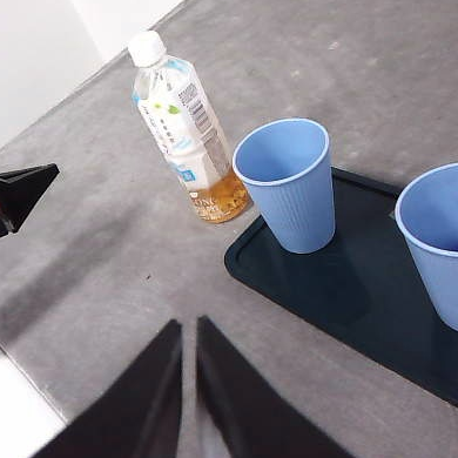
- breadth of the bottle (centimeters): 6
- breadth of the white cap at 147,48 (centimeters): 3
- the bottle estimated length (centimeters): 21
